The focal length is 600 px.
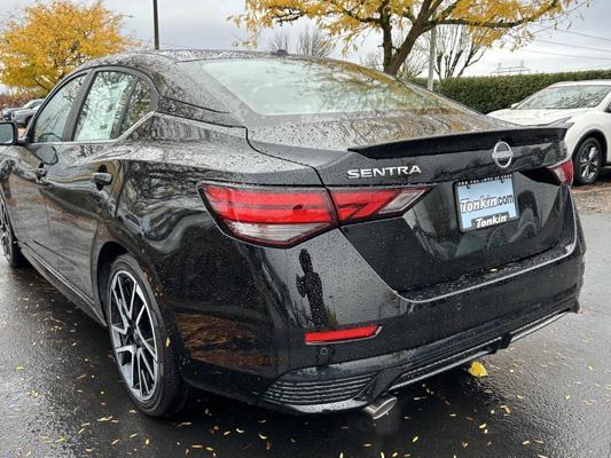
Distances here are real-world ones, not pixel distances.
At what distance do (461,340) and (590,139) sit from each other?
26.8ft

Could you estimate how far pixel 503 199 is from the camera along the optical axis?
239 centimetres

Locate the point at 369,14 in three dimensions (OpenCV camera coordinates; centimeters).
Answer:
(132, -442, 1243)

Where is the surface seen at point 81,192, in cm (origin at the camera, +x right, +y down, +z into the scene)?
(-112, -18, 299)

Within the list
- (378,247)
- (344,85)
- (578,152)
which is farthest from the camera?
(578,152)

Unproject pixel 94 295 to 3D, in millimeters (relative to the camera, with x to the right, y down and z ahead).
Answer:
(-1080, 343, 3040)

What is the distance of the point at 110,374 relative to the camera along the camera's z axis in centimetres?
316

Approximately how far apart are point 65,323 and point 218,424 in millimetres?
1681

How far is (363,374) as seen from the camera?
2.04m

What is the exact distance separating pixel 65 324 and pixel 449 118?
2717mm

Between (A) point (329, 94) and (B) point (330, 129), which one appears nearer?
(B) point (330, 129)

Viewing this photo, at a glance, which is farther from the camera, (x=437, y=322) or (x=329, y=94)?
(x=329, y=94)

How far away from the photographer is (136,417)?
2736mm

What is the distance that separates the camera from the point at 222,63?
9.57 feet

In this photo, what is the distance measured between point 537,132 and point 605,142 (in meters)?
7.99

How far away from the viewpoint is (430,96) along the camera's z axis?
3.22 meters

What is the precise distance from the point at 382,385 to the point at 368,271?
0.41 meters

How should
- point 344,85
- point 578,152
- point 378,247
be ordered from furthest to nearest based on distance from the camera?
point 578,152, point 344,85, point 378,247

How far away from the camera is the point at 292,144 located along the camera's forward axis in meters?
2.11

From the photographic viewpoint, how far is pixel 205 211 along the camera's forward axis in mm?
2120

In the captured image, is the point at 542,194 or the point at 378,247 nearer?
the point at 378,247

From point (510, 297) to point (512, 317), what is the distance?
101 mm

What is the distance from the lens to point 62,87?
390cm
